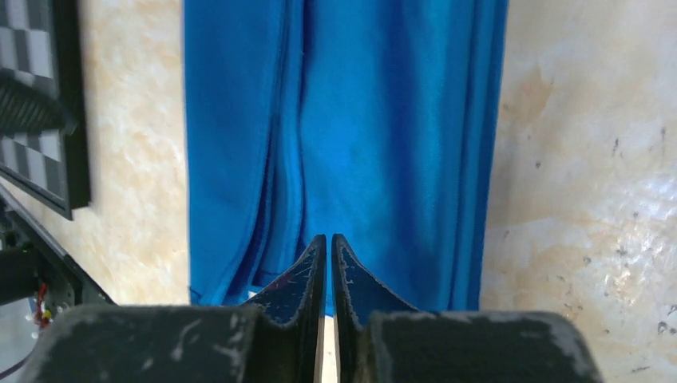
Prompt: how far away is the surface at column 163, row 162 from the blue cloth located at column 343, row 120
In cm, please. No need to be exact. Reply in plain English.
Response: 16 cm or so.

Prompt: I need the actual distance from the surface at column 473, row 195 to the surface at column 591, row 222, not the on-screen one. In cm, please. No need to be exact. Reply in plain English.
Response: My estimate is 4 cm.

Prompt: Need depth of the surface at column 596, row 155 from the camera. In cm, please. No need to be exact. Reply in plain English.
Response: About 12 cm from the camera.

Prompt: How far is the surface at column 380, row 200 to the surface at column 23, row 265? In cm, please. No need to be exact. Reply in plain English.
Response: roughly 45 cm

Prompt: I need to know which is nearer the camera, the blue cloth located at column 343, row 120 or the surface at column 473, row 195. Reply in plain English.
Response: The surface at column 473, row 195 is the nearer one.

